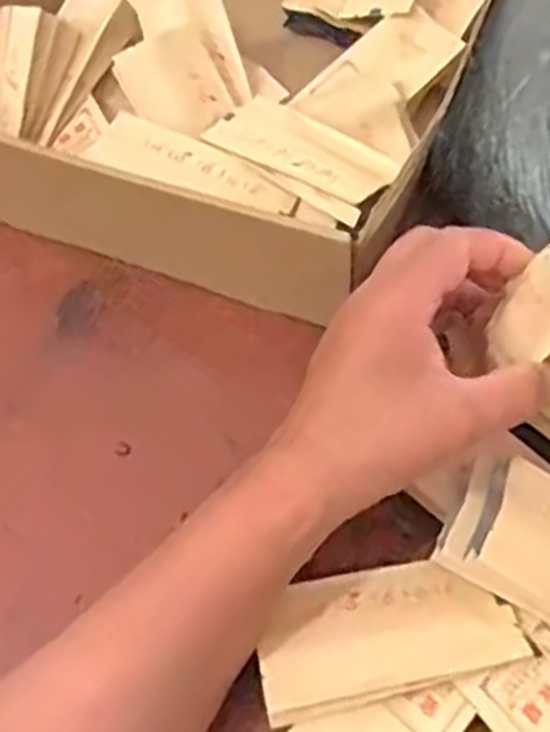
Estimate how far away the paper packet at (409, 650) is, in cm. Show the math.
Edges: (261, 677), (511, 608)
True size ≈ 10.9 cm
Size in the image = sqrt((511 - 261)^2 + (677 - 608)^2) = 259 px
Focal length ≈ 870 px
Depth = focal length * true size / size in the image = 870 * 10.9 / 259 = 36.6 cm
